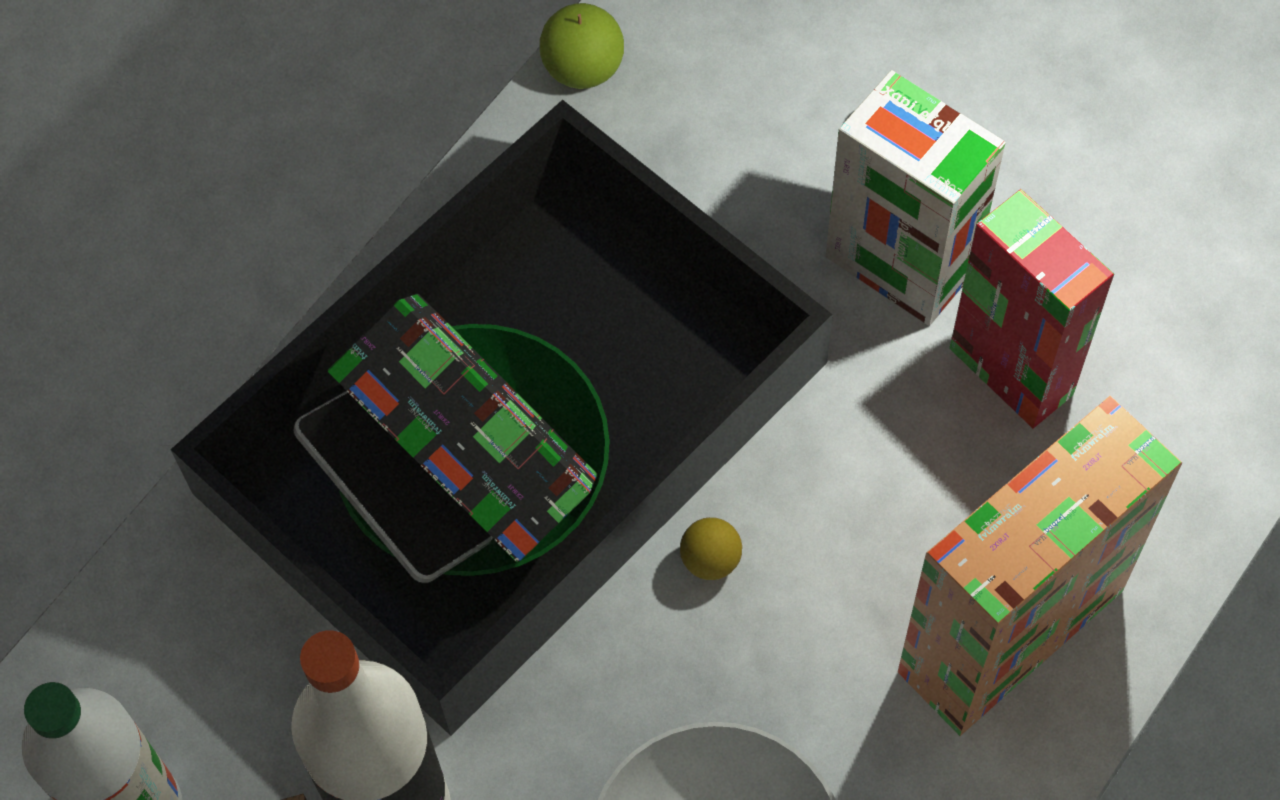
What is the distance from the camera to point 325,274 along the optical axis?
107.31 inches

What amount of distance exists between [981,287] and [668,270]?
251mm

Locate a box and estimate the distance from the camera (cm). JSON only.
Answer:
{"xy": [910, 195], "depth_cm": 153.6}

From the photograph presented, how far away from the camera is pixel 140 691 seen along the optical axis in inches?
61.29

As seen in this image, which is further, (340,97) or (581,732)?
(340,97)

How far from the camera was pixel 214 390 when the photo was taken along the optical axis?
266.2 centimetres

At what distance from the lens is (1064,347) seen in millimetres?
1523

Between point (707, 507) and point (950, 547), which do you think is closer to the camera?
point (950, 547)

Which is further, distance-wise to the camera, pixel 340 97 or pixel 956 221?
pixel 340 97

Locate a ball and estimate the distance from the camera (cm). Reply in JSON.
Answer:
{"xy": [711, 548], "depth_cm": 154.8}

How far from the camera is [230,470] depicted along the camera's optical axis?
1616 mm

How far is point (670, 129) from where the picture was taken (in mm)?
1742

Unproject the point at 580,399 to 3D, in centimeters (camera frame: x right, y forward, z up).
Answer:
(-4.1, 159.9, 0.0)

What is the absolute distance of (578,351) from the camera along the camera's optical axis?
1658 millimetres

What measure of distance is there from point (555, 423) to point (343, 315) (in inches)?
6.53

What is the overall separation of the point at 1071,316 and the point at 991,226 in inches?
3.08

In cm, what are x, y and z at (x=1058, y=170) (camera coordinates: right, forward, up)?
(31.3, 171.9, 17.1)

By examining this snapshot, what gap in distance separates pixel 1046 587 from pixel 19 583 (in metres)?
1.525

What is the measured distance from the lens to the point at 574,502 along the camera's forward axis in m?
1.473
